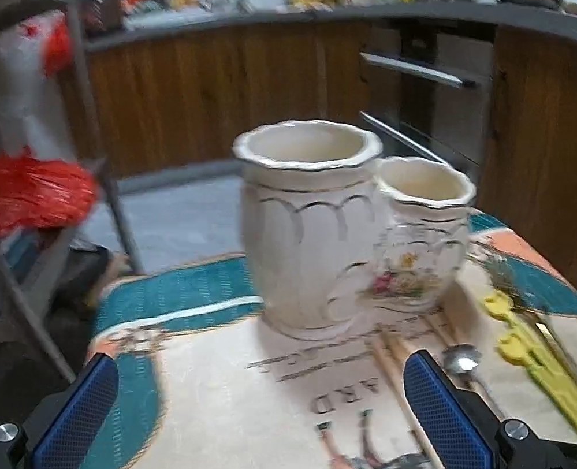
The spot at <119, 188> — depth? Roughly is fine. Reply in plain English.
Answer: It's 1.6 meters away.
Going by depth from the camera, is the spot at <145, 378> the nearer one relative to the spot at <341, 41>?
Answer: Yes.
Where along the depth axis is the spot at <129, 129>, counting from the camera? Roughly is fine. Reply in plain English.
Answer: It's 1.4 meters away.
What's the length of the vector from the spot at <129, 129> to the spot at <119, 188>? Roughly is fine. Reply in plain English.
Answer: Best guess: 0.3 meters.
What's the depth to the spot at <490, 257>? Roughly is fine. Reply in plain English.
Answer: 0.3 meters.
Quick check: how far is the spot at <167, 52> from the spot at <260, 70>? Roughly is fine. Reply in plain English.
Answer: Just about 0.4 meters.
Work out how far the spot at <260, 70> is from the camera's viewpoint. Roughly is fine. Reply in plain English.
Answer: The depth is 1.5 meters.
